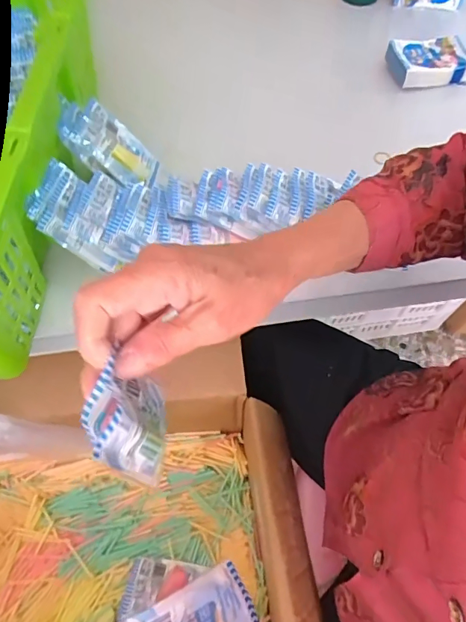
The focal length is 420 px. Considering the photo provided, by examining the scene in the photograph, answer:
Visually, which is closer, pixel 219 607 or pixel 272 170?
pixel 219 607

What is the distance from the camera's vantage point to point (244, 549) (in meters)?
0.56

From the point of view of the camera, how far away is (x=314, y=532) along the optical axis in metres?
0.60

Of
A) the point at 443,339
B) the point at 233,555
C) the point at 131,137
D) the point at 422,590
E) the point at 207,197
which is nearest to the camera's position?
the point at 422,590

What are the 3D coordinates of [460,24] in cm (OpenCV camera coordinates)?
(43.0, -54.1, 80.1)

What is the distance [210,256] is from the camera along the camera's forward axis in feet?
0.74

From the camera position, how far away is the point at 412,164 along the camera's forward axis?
0.31 meters

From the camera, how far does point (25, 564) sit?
54.9cm

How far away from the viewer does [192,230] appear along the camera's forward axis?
419 mm

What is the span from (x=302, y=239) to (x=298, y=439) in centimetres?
38.0

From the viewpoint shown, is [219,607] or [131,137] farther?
[131,137]

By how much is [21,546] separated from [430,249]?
61.1cm

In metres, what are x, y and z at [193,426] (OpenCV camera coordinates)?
(-0.057, 0.164, 0.603)

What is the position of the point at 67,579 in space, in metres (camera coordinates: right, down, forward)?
(-0.216, 0.349, 0.553)

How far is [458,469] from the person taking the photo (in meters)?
0.25

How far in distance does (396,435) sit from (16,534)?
1.683 feet

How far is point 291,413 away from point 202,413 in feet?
0.42

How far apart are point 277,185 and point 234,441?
14.17 inches

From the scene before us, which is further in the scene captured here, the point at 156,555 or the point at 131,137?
the point at 156,555

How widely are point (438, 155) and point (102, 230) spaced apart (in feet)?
0.98

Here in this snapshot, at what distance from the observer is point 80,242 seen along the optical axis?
404 millimetres

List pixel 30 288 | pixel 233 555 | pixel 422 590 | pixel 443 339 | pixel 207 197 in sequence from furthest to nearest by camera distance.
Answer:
pixel 443 339 → pixel 233 555 → pixel 207 197 → pixel 30 288 → pixel 422 590

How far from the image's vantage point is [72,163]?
434mm
